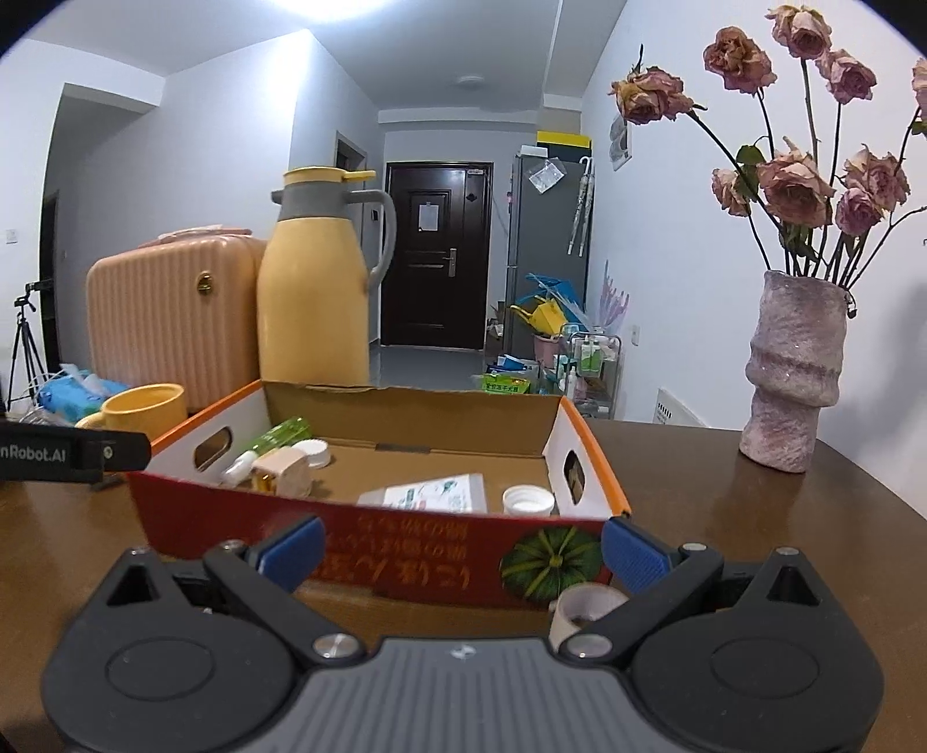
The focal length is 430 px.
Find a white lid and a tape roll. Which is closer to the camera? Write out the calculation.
White lid: pixel (519, 500), depth ≈ 33.8 cm
Tape roll: pixel (587, 602), depth ≈ 22.1 cm
Comparison: 22.1 < 33.8
Closer: tape roll
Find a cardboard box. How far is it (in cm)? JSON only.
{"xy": [394, 435], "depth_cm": 44.8}
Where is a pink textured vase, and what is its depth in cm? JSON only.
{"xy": [796, 346], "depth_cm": 38.1}
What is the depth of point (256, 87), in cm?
205.4
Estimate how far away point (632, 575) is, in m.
0.111
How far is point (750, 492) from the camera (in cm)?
38.7
